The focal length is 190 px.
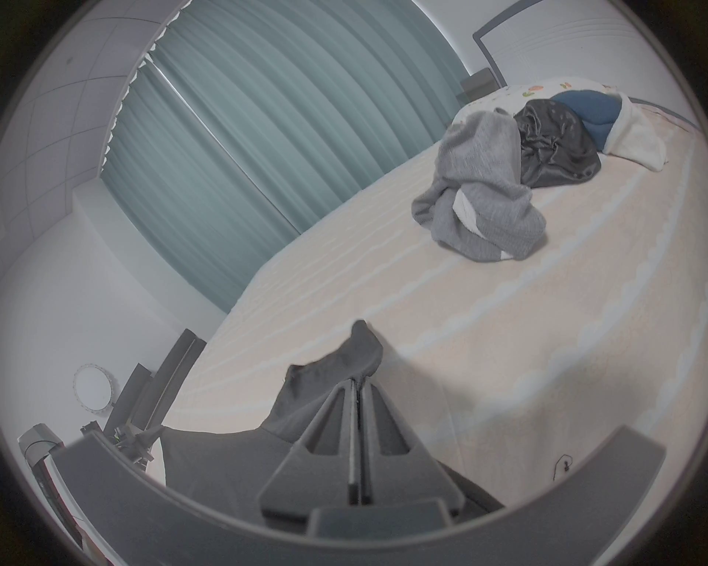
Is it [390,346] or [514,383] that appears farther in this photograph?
[390,346]

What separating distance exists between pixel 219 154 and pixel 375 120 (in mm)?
1192

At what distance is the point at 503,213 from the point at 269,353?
1.334ft

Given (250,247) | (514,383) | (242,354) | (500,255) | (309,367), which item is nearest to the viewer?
(514,383)

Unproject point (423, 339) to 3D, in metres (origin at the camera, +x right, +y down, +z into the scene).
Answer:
(0.065, 0.052, 0.169)

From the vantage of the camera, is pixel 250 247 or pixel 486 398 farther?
pixel 250 247

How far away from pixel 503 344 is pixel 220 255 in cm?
219.2

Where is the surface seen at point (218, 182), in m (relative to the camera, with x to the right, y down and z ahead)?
(-1.114, -0.830, 1.260)

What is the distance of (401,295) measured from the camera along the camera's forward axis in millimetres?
229

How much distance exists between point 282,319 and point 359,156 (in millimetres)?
1208

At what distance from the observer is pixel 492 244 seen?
16.9cm

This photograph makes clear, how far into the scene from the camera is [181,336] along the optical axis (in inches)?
63.63

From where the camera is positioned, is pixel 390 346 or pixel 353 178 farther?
pixel 353 178

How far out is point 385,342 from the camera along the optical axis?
7.59 inches

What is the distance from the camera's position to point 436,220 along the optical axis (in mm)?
238

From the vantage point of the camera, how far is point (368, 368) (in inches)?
6.76

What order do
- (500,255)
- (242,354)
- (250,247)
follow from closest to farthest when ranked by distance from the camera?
1. (500,255)
2. (242,354)
3. (250,247)

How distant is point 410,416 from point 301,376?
5.30 inches

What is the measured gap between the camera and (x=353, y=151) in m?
1.129

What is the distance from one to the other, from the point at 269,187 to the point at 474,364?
5.202ft

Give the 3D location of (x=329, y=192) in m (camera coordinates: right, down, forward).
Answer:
(-0.172, -0.658, 1.298)

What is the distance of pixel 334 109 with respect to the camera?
96.4cm

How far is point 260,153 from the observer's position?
3.727 feet
